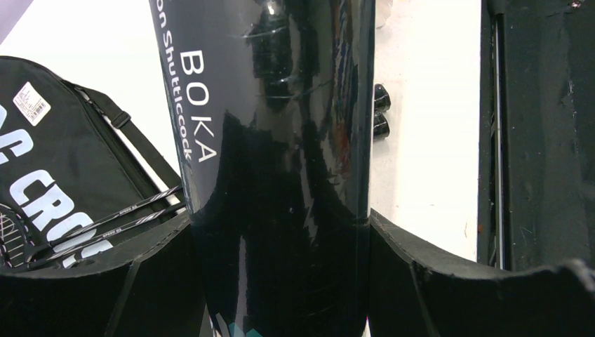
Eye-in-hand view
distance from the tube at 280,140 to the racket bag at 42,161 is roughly 16.8 inches
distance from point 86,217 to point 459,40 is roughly 19.3 inches
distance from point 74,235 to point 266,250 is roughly 13.5 inches
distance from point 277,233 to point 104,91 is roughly 17.0 inches
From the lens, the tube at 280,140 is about 3.2 inches away.
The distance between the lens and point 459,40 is 14.7 inches.
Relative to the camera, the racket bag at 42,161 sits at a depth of 14.7 inches.
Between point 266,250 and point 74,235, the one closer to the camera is point 266,250.
